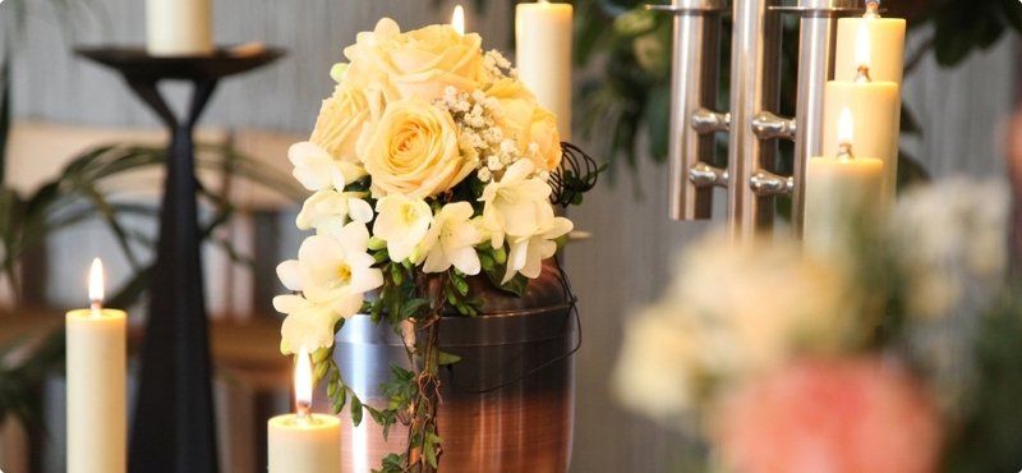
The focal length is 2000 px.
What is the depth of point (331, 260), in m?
1.30
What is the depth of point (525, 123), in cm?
136.6
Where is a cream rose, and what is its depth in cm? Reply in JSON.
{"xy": [415, 60], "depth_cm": 134.5}
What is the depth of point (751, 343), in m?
0.64
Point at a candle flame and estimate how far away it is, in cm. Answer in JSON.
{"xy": [303, 382], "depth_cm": 125.8}
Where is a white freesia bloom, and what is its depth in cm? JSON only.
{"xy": [334, 270], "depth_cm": 130.2}
